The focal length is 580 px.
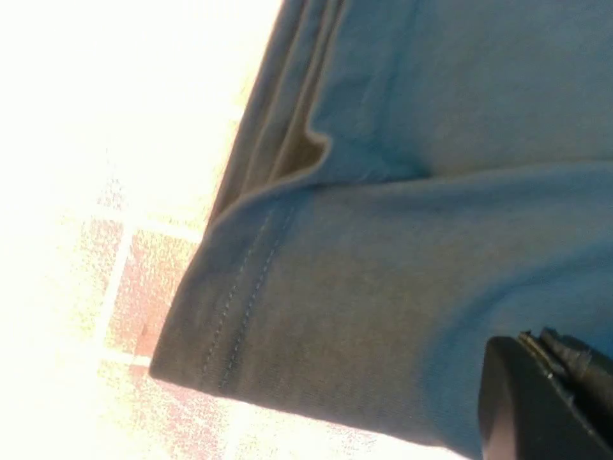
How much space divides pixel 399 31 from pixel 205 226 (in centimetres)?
8.5

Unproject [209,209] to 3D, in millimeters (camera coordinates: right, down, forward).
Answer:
(-29, -6, 174)

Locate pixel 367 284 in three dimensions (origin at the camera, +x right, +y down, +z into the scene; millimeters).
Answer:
(19, 17, 177)

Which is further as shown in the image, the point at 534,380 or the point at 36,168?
the point at 36,168

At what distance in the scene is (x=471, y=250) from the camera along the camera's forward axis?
17.7 centimetres

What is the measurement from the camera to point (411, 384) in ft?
0.569

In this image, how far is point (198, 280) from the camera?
175 millimetres

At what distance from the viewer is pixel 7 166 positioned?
166 mm

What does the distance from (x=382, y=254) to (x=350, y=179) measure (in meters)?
0.025

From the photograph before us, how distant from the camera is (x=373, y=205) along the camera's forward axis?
17.9 cm

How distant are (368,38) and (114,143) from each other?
0.082 meters

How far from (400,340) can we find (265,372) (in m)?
0.042

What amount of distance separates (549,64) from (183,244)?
12.8 cm

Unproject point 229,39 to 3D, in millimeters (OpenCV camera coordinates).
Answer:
(-23, -56, 171)

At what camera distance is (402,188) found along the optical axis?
7.02 inches

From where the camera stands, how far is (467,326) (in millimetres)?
176

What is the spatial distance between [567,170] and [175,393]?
13.9cm

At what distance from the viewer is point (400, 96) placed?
18.1cm

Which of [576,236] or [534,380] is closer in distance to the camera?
[534,380]

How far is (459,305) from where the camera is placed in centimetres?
17.5

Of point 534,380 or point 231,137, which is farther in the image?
point 231,137
